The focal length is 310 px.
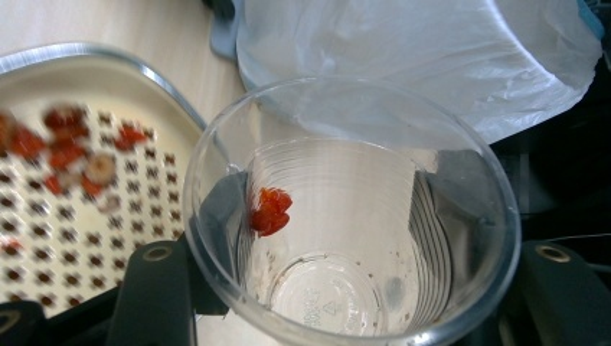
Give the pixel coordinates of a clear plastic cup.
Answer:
(352, 216)

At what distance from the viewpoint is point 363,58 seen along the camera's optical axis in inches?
7.52

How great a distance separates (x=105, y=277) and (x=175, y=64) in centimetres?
20.3

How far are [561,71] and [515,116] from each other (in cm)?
6.6

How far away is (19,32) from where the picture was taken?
22.7 centimetres

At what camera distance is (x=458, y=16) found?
5.83 inches

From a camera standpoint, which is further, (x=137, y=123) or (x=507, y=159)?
(x=507, y=159)

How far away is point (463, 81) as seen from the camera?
18.4cm

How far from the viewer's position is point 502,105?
0.20 m

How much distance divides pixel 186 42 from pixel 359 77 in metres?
0.18

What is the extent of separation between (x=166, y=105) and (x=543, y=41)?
0.28 metres

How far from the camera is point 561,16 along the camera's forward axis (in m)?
0.24

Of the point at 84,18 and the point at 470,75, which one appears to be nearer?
the point at 470,75

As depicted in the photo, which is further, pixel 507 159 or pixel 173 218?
pixel 507 159

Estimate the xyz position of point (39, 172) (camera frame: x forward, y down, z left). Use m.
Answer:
(0.151, 0.000, 0.129)

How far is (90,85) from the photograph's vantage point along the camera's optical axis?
15.8 cm

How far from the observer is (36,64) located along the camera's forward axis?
5.54 inches

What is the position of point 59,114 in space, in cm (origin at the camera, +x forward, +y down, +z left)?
(15.7, -2.9, 12.4)
